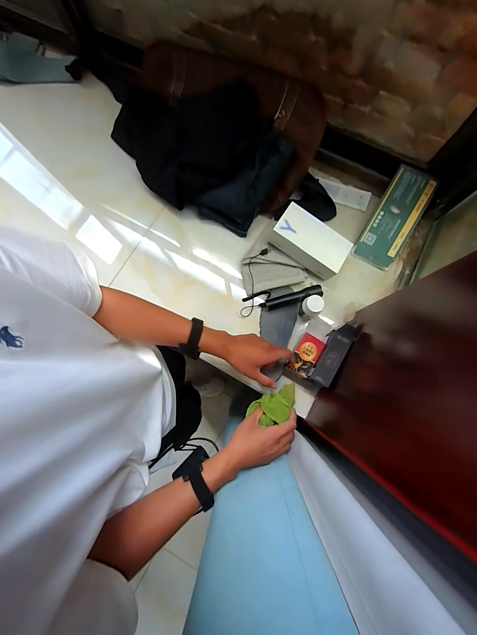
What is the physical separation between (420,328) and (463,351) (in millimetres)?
106

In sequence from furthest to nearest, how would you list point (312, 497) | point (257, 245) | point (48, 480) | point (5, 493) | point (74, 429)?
point (257, 245) → point (312, 497) → point (74, 429) → point (48, 480) → point (5, 493)

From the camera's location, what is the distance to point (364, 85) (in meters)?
0.815

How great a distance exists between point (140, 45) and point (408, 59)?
2.596 feet

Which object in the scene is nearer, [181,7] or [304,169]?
[304,169]

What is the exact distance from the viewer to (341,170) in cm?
72.8

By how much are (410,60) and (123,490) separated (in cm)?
128.3

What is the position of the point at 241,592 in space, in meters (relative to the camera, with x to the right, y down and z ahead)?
(0.003, 0.244, 0.222)

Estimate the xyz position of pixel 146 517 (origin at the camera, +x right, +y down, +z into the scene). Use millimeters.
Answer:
(-136, 295, 368)

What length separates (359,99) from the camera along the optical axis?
845mm

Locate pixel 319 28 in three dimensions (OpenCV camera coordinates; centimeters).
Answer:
(23.8, -85.1, 73.6)

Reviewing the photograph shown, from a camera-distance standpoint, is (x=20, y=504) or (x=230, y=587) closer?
(x=20, y=504)

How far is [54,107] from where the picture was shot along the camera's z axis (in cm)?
85.3

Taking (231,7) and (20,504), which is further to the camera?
(231,7)

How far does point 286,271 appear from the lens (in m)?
0.649

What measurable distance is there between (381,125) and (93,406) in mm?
1183

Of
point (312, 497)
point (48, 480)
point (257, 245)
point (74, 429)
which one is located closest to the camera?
point (48, 480)

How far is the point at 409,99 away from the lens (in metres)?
0.794

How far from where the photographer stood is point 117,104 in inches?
32.06

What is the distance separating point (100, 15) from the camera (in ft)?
3.465

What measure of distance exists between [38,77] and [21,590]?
1.285m

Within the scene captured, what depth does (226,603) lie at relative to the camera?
0.708ft

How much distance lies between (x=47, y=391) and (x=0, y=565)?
12.1 cm
